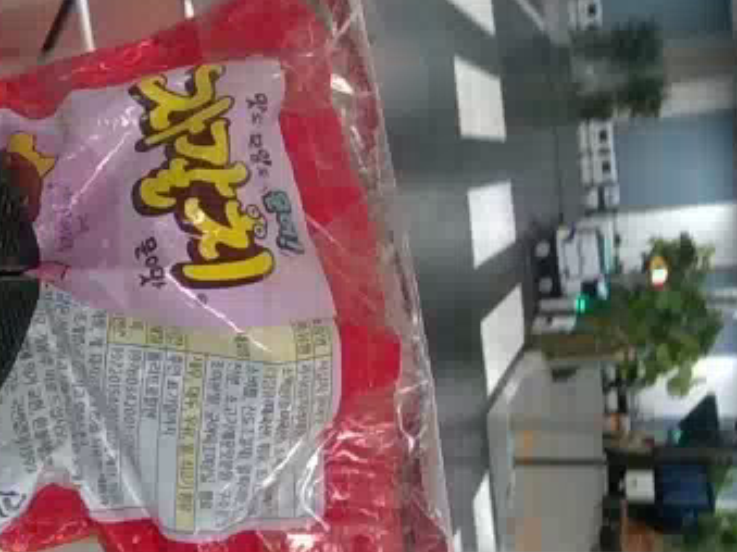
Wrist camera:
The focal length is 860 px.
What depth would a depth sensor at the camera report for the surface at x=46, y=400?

20.6 centimetres.

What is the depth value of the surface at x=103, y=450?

20.7 centimetres.

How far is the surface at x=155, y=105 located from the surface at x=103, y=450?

8.7 centimetres.

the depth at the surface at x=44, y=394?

20.6 centimetres.

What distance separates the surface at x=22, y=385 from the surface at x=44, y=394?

0.6 centimetres.

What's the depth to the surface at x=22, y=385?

20.6 centimetres.

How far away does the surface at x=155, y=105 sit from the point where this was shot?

21.3 centimetres.

